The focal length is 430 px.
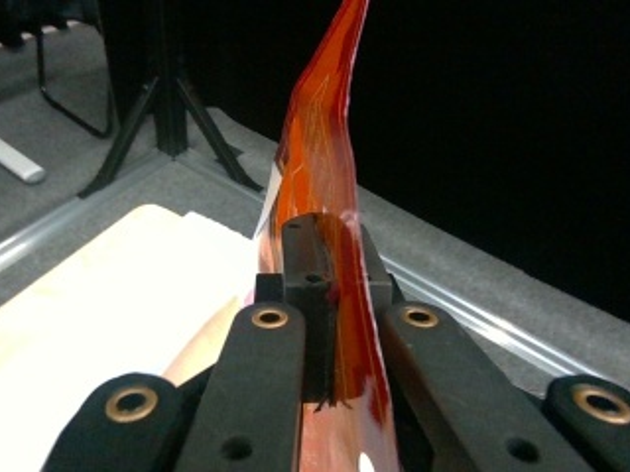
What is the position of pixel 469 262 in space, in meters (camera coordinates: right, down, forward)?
(0.486, 0.084, 1.399)

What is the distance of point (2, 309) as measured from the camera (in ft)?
1.23

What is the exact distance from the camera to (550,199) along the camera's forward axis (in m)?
1.12

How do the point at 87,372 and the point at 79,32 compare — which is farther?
the point at 79,32

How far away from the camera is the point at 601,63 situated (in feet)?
2.98

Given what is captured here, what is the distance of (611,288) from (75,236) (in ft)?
4.87

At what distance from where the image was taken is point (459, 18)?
979mm

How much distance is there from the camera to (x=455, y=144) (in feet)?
3.78

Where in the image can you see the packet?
[325,168]

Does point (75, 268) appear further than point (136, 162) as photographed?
No

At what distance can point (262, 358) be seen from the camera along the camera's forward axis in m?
0.06

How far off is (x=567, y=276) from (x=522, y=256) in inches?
4.78

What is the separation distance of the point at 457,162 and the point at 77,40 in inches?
75.47

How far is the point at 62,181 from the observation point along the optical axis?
4.376 ft

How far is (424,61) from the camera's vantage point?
1069mm

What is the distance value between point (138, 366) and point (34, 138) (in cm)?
147.8

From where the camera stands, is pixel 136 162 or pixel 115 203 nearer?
pixel 115 203

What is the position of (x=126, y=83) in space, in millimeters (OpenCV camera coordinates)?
(-614, -499, 1345)
